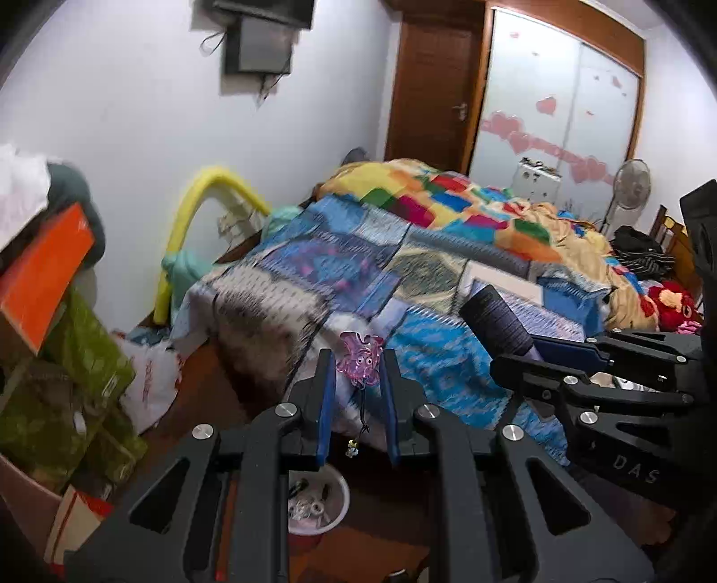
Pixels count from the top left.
Operator: Judging from the image, how far is point (558, 148) from point (403, 485)?
1. 11709 millimetres
2. 2519 millimetres
3. 25245 millimetres
4. 5431 millimetres
Robot: 2
Operator: Measure how far point (258, 288) and point (313, 494) are from each other.
1. 546 millimetres
2. 1115 millimetres
Robot: 1
Operator: Along the optical axis, what's the offset from point (258, 288) to point (313, 494)?
1. 28 millimetres
2. 91 millimetres
3. 163 millimetres
4. 50 millimetres
Robot: 2
